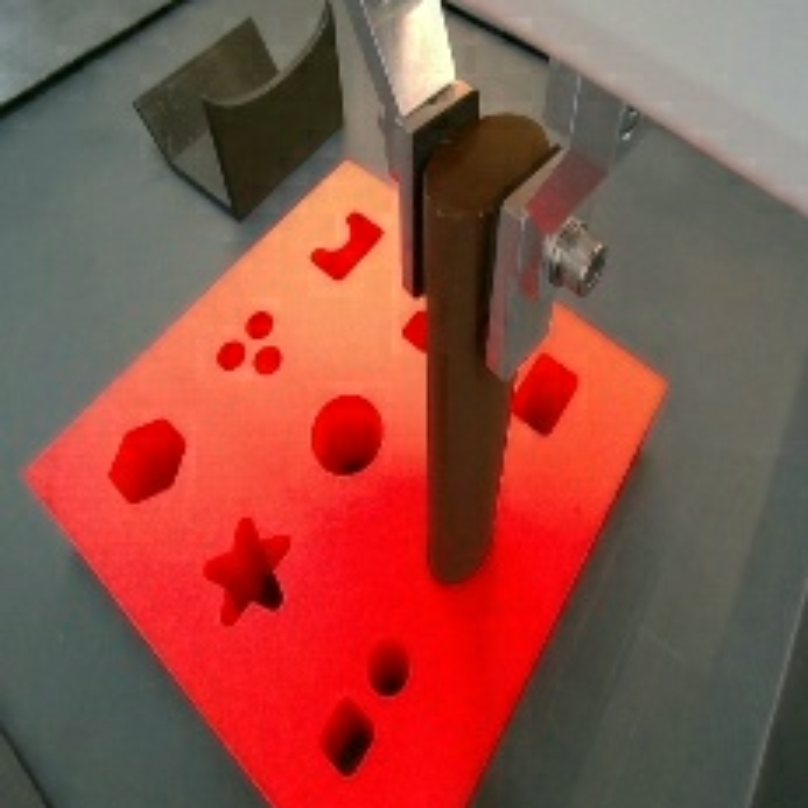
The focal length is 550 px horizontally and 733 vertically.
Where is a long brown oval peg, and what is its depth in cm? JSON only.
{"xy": [466, 180], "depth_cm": 12.3}
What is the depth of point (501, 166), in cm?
12.5
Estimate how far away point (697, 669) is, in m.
0.273
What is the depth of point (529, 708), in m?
0.263
